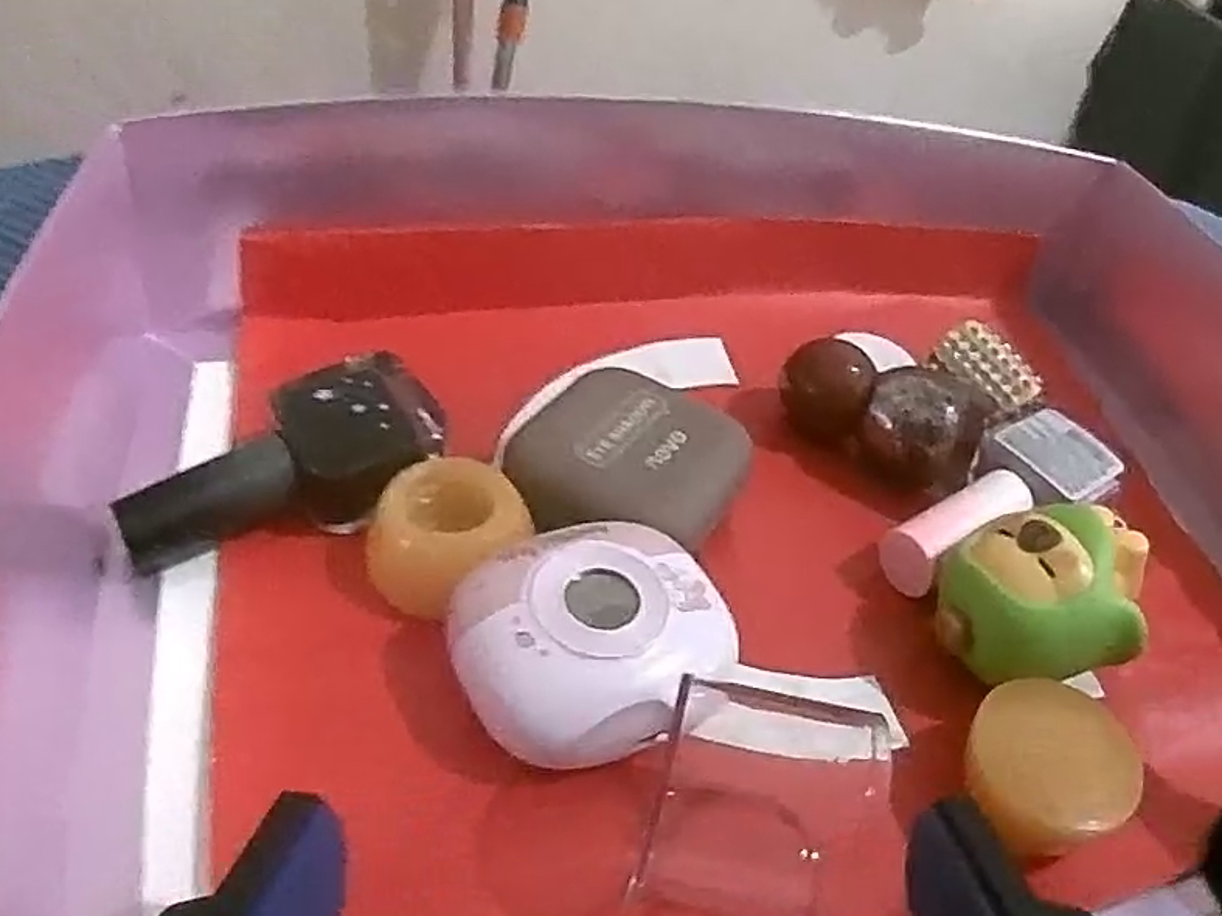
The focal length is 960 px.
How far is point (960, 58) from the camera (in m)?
1.30
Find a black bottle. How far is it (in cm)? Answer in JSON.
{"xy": [305, 457], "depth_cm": 19.9}
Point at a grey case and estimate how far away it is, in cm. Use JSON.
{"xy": [631, 464], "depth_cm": 20.9}
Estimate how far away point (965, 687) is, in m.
0.20
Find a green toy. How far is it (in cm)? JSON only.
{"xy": [1042, 596], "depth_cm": 18.1}
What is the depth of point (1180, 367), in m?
0.27
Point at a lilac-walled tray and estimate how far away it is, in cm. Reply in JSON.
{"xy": [10, 503], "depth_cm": 14.9}
